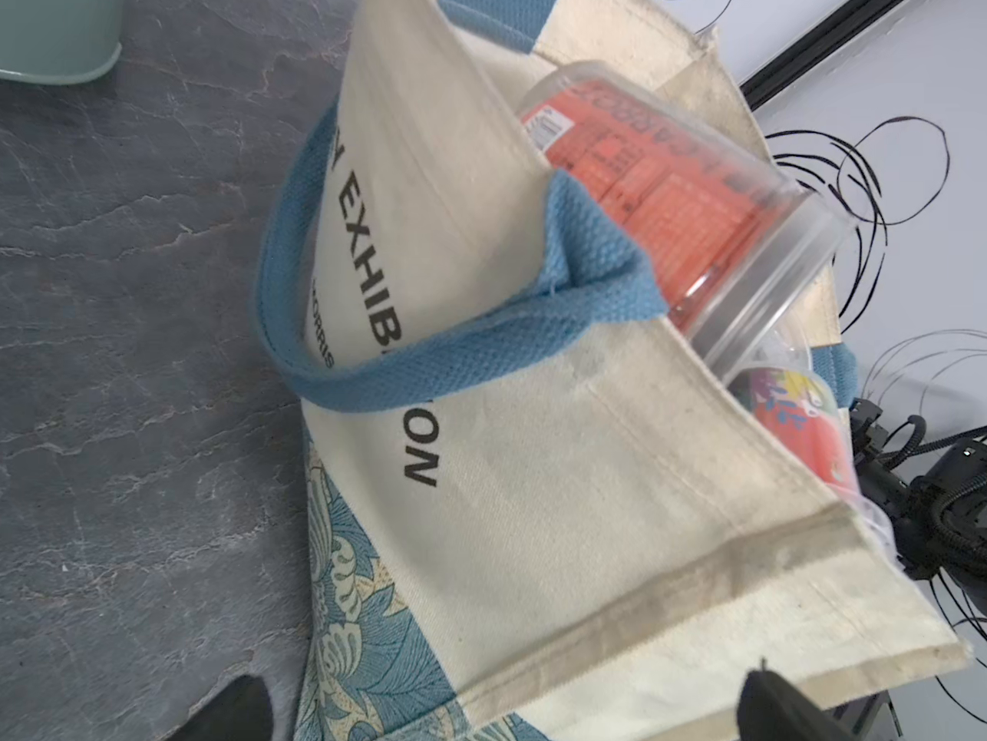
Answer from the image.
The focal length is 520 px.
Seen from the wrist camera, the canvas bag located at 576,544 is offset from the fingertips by 0.9 inches to the right.
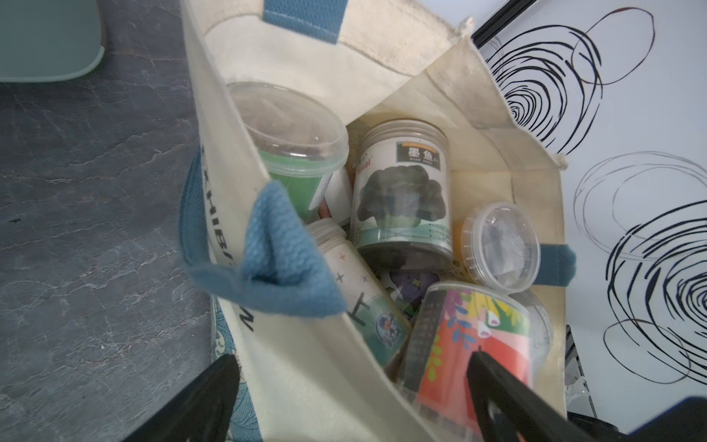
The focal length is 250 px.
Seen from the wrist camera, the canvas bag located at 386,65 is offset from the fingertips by 0.8 inches to the right.
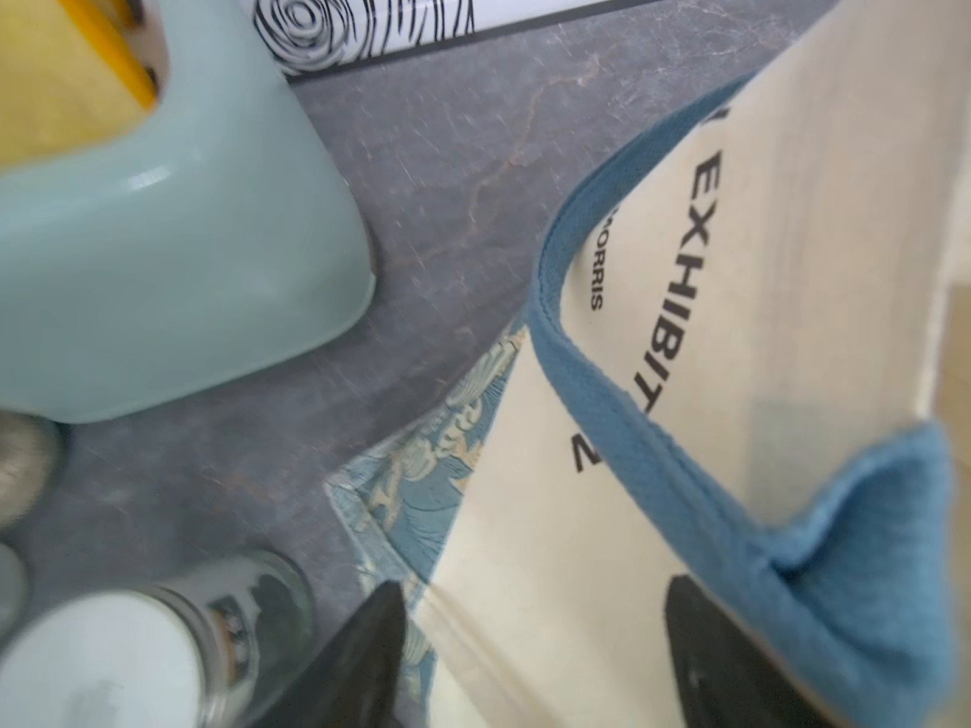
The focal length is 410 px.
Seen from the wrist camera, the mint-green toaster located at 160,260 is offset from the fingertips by 6.1 inches to the left.
